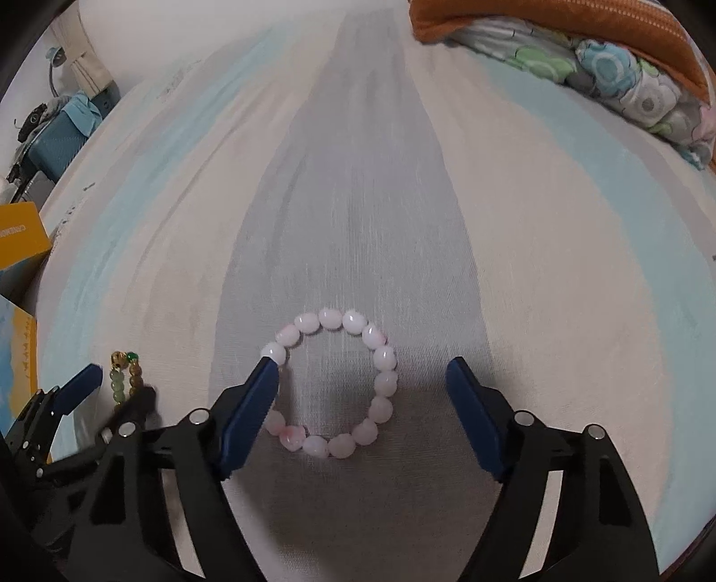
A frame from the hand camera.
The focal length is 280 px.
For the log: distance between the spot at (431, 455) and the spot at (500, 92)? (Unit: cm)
41.8
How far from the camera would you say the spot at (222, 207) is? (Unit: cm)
19.0
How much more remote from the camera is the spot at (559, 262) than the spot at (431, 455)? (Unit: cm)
3.6
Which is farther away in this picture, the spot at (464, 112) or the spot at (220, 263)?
spot at (464, 112)
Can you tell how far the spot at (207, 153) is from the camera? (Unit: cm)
24.7
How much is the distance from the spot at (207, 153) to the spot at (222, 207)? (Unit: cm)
12.6
